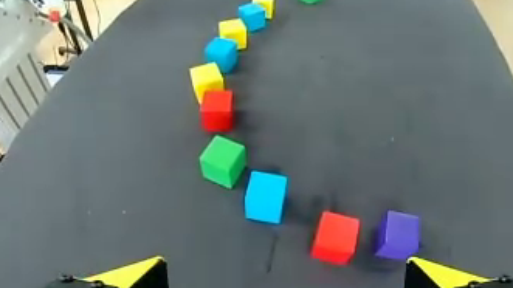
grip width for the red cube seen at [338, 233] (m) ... 0.03
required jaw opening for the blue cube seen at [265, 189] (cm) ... 3
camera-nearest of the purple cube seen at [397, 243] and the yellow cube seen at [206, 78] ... purple cube
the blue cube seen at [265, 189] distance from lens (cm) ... 26
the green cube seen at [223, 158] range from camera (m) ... 0.27
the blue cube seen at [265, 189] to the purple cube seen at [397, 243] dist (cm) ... 11
